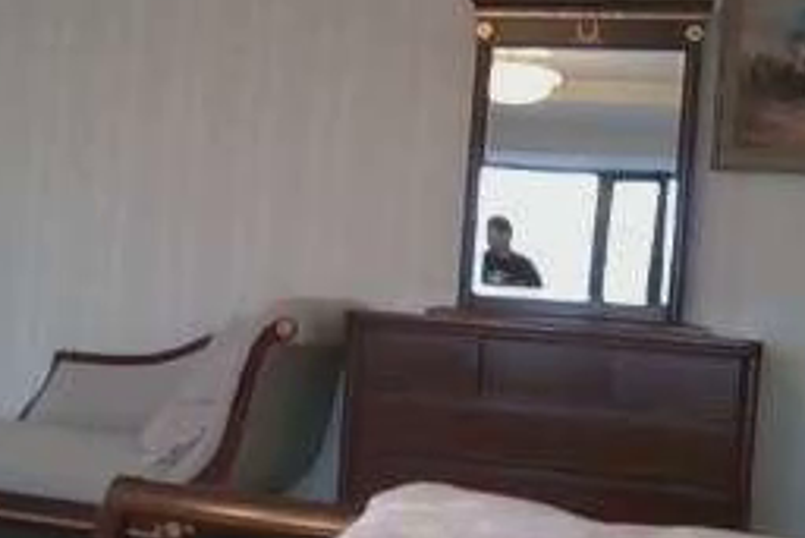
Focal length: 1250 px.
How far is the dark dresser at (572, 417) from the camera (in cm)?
342.1
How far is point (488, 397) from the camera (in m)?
3.428
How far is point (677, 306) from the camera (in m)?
3.725
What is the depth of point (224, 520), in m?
2.037
